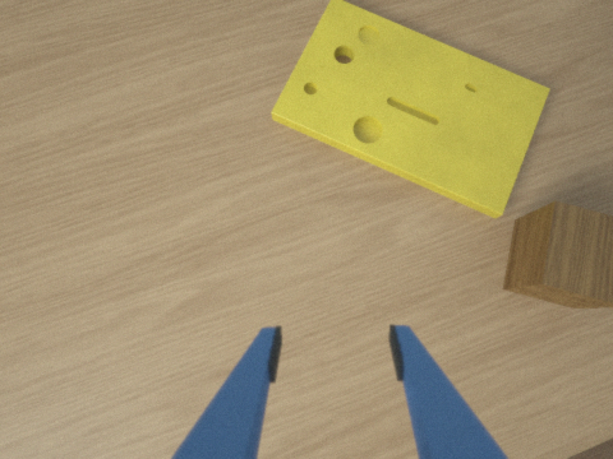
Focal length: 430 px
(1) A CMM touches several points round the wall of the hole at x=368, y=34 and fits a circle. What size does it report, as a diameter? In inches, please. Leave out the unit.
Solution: 0.7
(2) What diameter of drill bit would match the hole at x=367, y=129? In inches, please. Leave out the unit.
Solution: 0.9
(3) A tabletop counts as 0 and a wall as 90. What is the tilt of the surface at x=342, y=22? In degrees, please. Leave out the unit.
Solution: 0
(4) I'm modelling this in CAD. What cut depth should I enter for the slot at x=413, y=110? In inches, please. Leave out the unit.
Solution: 0.2
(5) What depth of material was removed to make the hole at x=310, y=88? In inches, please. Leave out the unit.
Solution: 0.3
